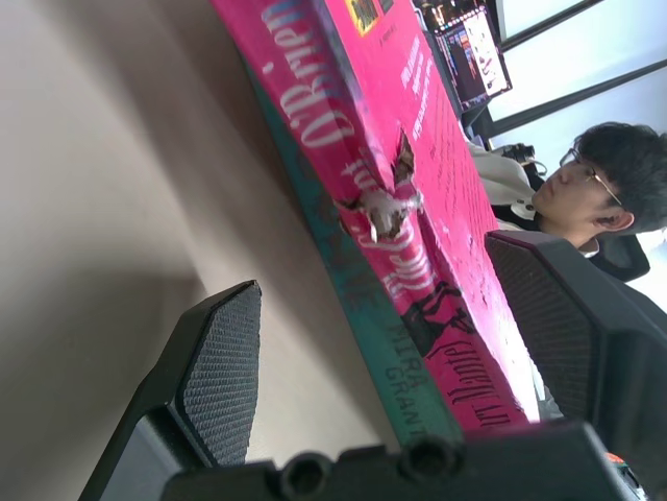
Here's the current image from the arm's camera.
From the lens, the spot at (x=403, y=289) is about eleven centimetres away.
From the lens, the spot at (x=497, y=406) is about fourteen centimetres away.
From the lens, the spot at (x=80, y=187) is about eight centimetres away.
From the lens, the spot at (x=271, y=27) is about eight centimetres away.
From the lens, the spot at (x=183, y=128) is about twelve centimetres away.
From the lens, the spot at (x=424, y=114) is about fifteen centimetres away.
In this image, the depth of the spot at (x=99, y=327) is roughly eight centimetres.
